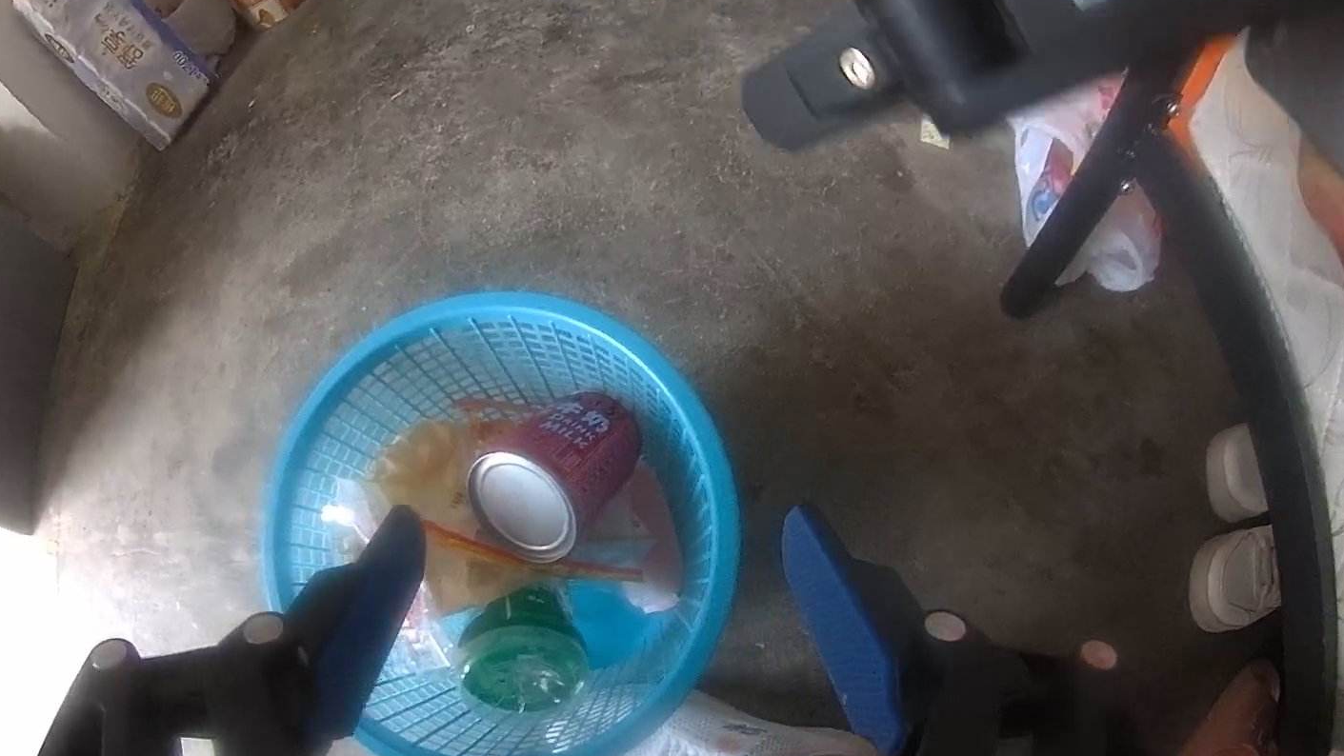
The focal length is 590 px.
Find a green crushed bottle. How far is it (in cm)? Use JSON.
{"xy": [520, 649], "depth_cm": 25.2}
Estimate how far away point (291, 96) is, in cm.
78.0
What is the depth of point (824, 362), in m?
0.459
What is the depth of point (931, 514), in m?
0.393
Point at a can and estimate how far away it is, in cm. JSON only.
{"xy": [547, 478], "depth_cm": 25.7}
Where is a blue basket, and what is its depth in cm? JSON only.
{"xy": [505, 345], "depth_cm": 32.0}
